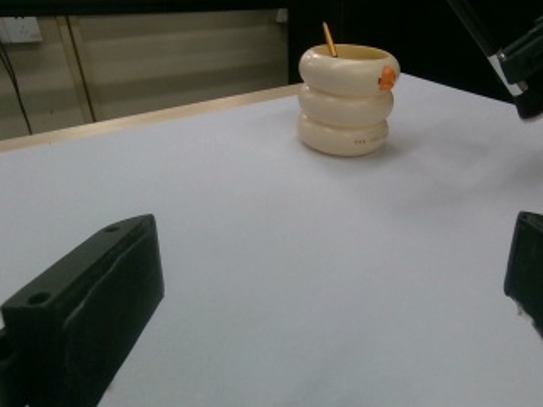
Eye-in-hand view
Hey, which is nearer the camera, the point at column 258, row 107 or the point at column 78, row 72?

point at column 258, row 107

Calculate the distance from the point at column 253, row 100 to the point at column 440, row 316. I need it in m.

0.469

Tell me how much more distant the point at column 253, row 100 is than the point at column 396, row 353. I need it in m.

0.407

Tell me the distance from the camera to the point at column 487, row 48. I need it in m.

0.297

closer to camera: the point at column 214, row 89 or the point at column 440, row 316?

point at column 440, row 316

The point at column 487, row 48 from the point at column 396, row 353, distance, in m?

0.263

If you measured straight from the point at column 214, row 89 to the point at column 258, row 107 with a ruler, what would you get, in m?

1.285

